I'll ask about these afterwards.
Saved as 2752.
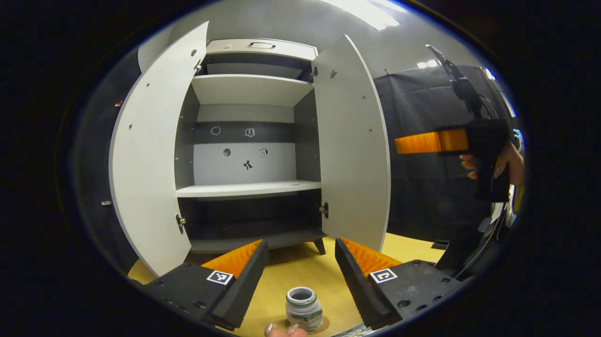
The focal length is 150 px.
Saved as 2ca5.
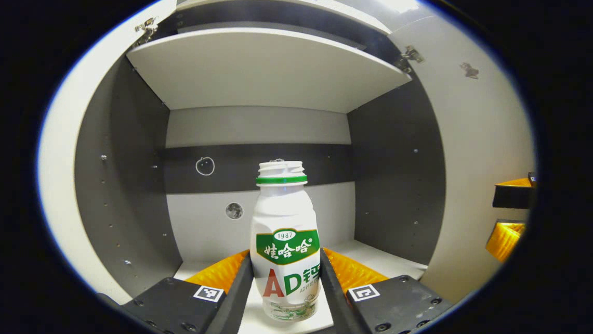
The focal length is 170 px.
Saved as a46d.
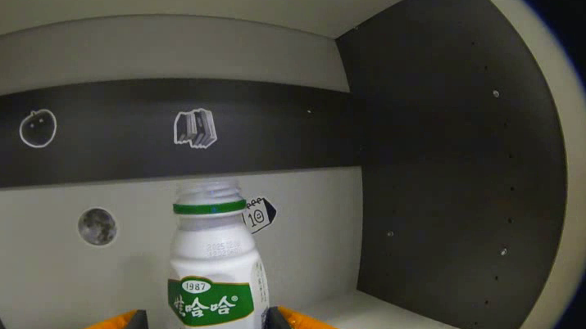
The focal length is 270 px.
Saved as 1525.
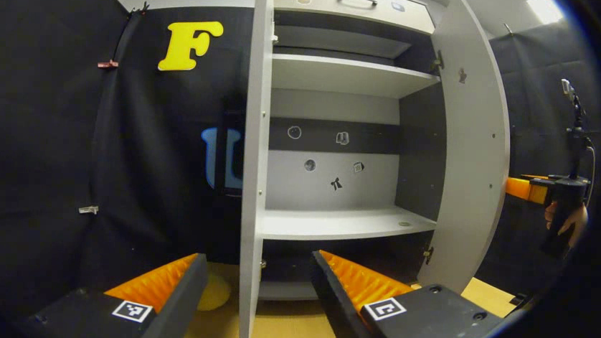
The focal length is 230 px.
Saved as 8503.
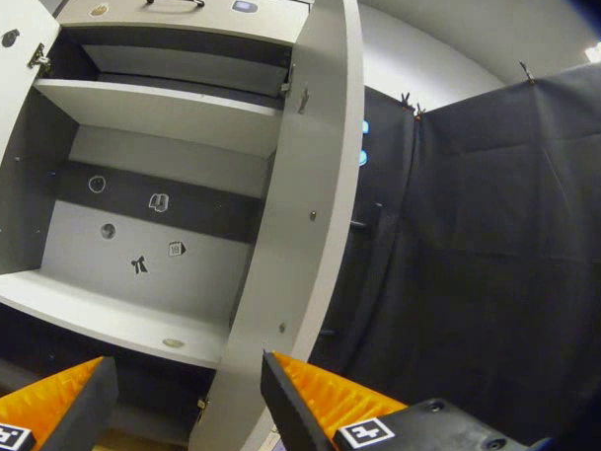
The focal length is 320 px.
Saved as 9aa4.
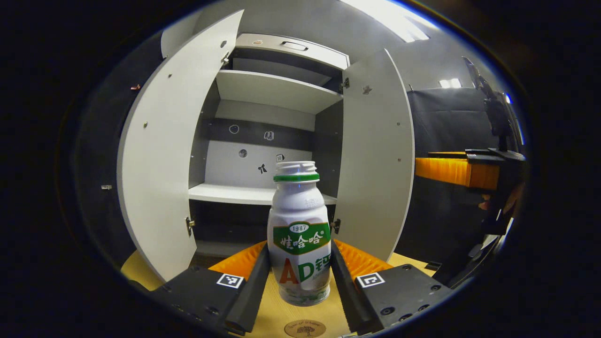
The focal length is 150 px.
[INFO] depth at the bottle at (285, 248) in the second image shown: 9.2 cm
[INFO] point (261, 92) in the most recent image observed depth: 52.9 cm
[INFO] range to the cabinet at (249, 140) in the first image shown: 66.4 cm
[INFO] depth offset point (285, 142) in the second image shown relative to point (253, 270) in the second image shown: 29.0 cm
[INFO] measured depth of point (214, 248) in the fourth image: 91.2 cm
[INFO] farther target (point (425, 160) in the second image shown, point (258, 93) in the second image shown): Point (258, 93) in the second image shown
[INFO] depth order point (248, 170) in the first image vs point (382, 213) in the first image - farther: Point (248, 170) in the first image
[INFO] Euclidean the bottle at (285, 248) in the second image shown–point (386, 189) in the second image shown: 34.1 cm
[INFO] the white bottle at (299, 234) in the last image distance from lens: 9.5 cm
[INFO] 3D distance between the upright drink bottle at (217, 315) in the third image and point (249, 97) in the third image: 24.4 cm
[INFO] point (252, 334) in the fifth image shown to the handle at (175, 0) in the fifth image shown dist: 64.4 cm
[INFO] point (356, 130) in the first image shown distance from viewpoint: 34.3 cm
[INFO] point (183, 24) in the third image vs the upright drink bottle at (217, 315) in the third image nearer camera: The upright drink bottle at (217, 315) in the third image
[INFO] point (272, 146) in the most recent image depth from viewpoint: 68.0 cm
